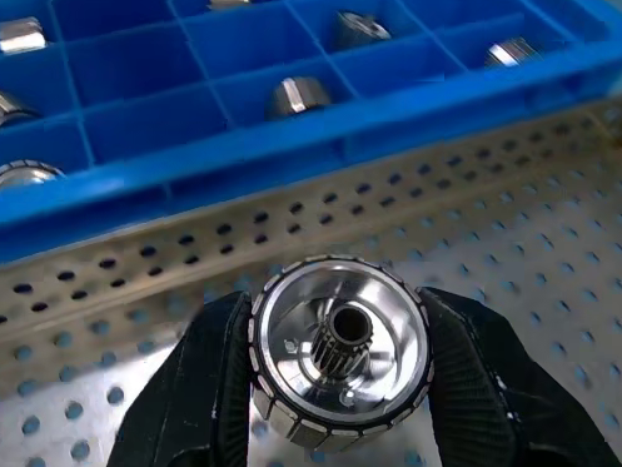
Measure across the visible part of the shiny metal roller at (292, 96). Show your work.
Physical span ≈ 2.3 cm
Opposite edges: (271, 101), (325, 89)
Apparent span = sqrt((325 - 271)^2 + (101 - 89)^2) = 55 px
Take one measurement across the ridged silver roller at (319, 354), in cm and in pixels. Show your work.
Physical span ≈ 3.2 cm
Opposite edges: (250, 359), (430, 347)
Apparent span = sqrt((430 - 250)^2 + (359 - 347)^2) = 180 px
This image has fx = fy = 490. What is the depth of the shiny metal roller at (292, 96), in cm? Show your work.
Depth = focal length * physical span / apparent span = 490 * 2.3 / 55 = 20.5 cm
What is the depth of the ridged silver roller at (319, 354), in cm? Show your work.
Depth = focal length * physical span / apparent span = 490 * 3.2 / 180 = 8.7 cm
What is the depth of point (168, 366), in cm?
7.4
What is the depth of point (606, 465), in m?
0.056
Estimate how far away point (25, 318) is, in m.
0.172
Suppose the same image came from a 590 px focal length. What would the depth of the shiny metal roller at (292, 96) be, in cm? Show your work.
Depth = focal length * physical span / apparent span = 590 * 2.3 / 55 = 24.7 cm
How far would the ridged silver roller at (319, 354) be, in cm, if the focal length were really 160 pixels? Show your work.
Depth = focal length * physical span / apparent span = 160 * 3.2 / 180 = 2.8 cm
